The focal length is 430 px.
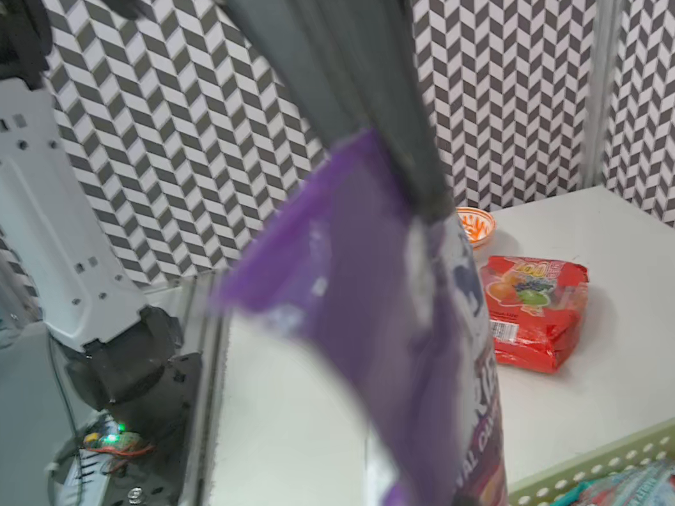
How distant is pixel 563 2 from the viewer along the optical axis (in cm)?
63.3

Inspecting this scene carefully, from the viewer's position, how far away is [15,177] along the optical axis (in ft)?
1.118

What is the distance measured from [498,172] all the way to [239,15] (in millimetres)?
756

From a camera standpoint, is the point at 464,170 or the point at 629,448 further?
the point at 464,170

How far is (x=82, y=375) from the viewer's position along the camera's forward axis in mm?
430

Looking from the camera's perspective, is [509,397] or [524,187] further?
[524,187]

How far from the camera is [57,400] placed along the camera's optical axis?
1.869 ft

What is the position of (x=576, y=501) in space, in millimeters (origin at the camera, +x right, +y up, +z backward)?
(178, -173, -292)

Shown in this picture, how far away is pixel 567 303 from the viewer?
0.448m

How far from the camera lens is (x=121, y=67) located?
626 millimetres

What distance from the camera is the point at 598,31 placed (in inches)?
25.74

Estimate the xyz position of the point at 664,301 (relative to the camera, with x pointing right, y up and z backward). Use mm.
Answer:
(407, -56, -481)

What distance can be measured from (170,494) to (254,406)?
0.348 ft

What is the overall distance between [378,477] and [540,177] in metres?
0.806

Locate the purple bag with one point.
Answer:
[341,298]

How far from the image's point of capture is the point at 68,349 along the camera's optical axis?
424mm

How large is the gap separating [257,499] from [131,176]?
1.609 feet

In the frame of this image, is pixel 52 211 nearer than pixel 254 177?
Yes
